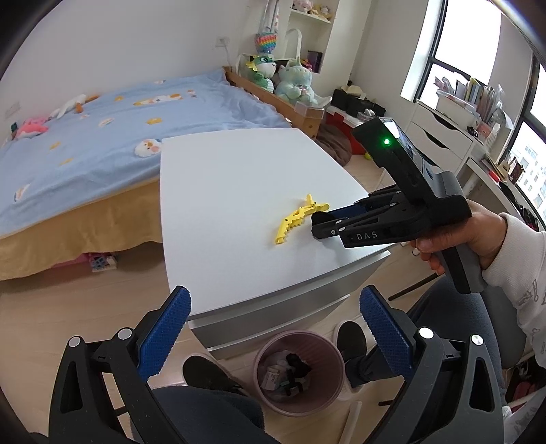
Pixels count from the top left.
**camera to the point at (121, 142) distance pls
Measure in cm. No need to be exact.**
~47 cm

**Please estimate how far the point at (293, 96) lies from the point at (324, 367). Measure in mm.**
~1284 mm

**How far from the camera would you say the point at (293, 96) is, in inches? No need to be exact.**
~41 in

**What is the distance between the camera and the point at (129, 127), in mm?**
~573 mm

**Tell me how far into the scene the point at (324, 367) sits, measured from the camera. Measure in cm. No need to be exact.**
~46 cm

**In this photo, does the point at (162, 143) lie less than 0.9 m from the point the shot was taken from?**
Yes

